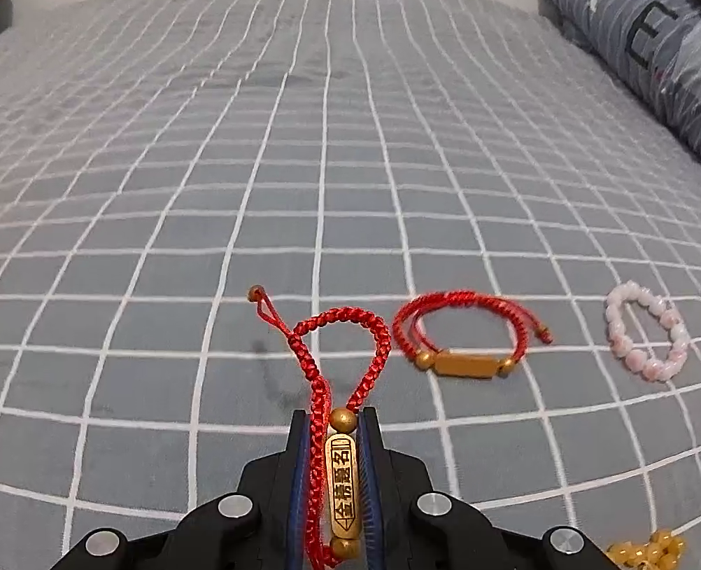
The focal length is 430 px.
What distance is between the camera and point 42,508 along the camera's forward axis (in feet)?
0.388

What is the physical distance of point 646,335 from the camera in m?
0.219

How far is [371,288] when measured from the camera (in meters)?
0.221

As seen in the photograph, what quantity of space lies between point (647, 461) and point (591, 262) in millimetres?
145

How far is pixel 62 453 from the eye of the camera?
0.447 feet

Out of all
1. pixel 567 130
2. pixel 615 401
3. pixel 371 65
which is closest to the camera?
pixel 615 401

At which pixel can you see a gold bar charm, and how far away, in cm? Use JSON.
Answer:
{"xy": [341, 487], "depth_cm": 10.2}

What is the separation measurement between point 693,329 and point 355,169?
275mm

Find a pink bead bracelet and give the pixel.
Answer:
(647, 330)

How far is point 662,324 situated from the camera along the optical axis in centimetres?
22.7

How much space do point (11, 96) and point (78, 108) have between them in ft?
0.699

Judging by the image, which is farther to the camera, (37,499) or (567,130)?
(567,130)

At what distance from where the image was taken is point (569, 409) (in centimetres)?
17.6

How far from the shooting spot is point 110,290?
20.4cm

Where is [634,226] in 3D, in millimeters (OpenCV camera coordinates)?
(246, -56, 312)

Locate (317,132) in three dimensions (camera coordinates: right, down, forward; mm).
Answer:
(-28, -135, 364)

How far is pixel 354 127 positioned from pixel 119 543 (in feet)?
1.236

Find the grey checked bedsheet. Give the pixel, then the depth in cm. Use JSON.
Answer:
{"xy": [231, 179], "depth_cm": 29.3}

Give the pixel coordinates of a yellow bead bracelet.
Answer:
(650, 554)

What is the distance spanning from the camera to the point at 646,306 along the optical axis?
23.6 cm

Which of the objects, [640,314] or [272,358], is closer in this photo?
[272,358]
